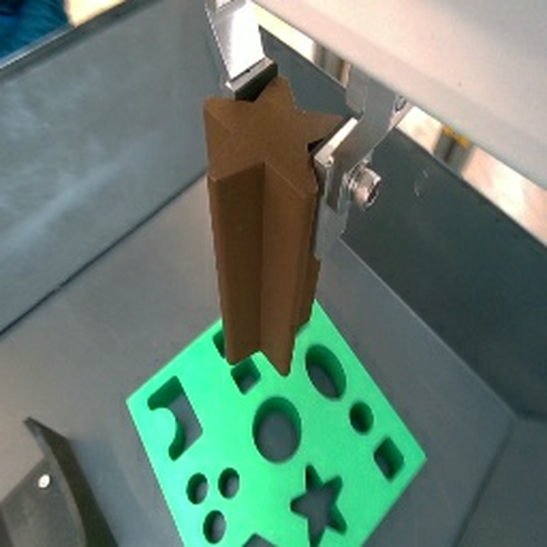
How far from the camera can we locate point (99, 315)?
18.08 inches

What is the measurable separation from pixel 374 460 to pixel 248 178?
0.35 meters

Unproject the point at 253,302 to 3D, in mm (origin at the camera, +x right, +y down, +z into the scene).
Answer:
(-6, 10, 150)

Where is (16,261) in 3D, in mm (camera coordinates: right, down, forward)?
(-345, -12, 454)

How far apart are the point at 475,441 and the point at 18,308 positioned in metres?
0.60

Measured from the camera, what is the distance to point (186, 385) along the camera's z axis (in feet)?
1.22

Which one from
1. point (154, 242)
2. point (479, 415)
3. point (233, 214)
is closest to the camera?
point (233, 214)

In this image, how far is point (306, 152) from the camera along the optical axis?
0.12 m

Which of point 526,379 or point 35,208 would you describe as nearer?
point 526,379

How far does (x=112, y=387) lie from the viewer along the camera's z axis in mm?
418

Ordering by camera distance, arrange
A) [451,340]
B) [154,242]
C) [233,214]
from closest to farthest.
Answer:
[233,214], [451,340], [154,242]

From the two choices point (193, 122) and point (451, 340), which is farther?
point (193, 122)

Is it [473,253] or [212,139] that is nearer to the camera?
[212,139]

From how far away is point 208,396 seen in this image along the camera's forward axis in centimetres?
36.6

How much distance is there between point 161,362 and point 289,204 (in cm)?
36.8

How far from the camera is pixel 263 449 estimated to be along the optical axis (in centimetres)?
38.5

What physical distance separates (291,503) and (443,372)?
231mm

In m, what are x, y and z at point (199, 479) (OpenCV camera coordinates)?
(-0.072, 0.164, 0.351)

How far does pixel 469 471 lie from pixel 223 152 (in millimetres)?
416

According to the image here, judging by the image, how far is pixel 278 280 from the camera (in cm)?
13.4

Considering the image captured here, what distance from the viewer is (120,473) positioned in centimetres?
37.8

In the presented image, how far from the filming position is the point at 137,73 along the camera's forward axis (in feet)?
1.63

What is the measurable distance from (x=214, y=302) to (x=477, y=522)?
0.36 m
